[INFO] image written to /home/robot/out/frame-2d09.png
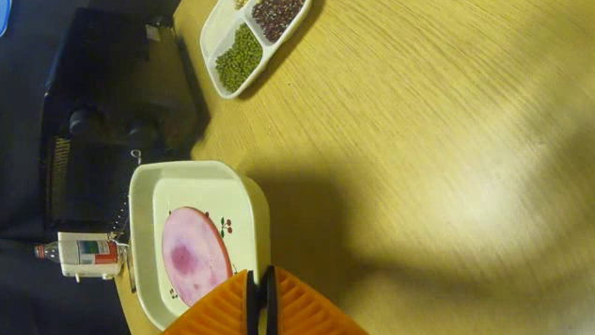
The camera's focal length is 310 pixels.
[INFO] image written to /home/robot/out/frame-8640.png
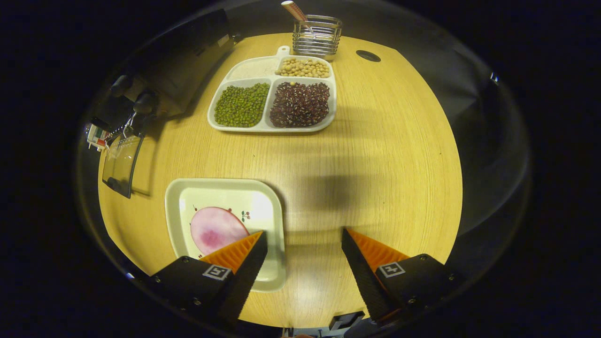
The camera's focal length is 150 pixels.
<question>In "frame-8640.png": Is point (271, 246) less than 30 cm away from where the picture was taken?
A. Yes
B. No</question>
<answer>A</answer>
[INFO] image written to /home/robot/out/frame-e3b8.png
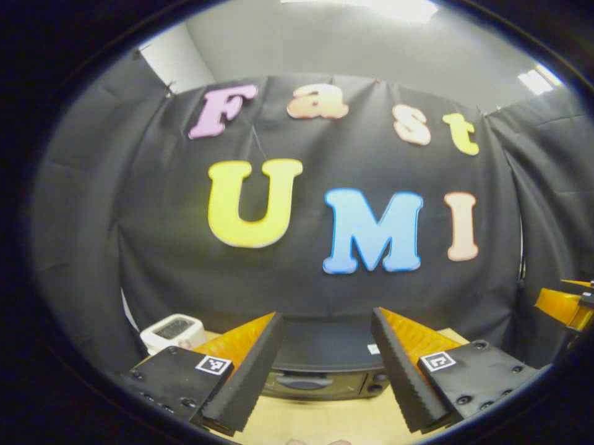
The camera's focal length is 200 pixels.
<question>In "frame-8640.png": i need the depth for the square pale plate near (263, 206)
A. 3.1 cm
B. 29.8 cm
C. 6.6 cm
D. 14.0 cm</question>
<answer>D</answer>
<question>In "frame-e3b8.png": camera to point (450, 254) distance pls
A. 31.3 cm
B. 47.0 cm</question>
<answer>B</answer>
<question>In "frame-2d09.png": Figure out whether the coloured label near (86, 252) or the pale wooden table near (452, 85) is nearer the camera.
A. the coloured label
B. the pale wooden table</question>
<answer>B</answer>
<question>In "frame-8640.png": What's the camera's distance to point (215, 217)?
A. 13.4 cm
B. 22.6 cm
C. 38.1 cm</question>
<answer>A</answer>
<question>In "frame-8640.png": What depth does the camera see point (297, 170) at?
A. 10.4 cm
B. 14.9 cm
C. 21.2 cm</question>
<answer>B</answer>
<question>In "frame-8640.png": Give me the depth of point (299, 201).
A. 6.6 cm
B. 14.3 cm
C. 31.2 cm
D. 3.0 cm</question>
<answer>B</answer>
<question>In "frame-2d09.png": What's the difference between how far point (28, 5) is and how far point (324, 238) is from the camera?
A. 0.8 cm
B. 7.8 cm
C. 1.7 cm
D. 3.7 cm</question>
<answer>B</answer>
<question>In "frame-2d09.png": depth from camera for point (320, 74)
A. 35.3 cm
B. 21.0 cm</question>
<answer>B</answer>
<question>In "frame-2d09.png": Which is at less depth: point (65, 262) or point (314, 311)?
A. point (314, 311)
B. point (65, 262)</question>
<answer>A</answer>
